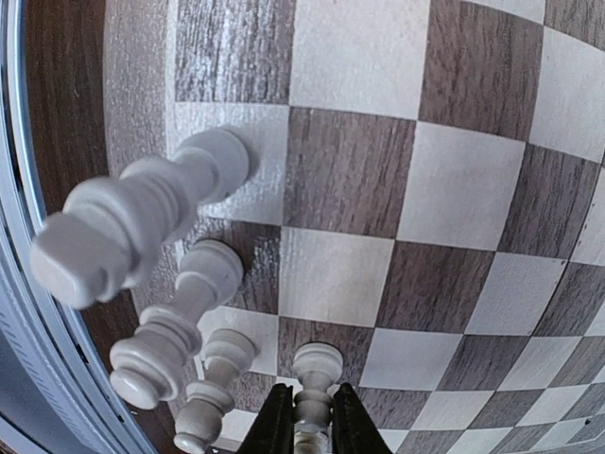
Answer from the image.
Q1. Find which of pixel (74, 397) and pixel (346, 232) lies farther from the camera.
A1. Farther: pixel (74, 397)

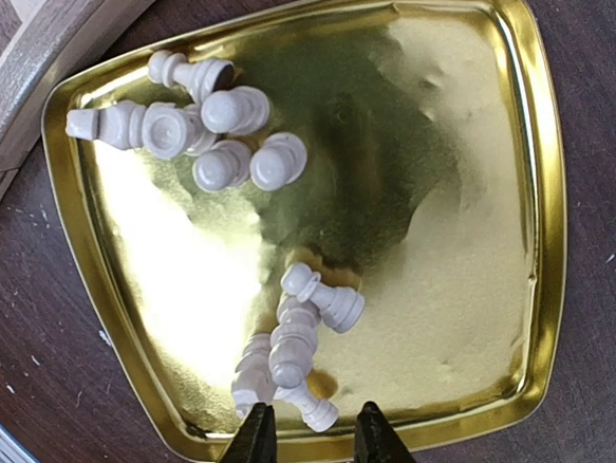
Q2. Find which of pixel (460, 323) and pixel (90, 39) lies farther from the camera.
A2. Farther: pixel (460, 323)

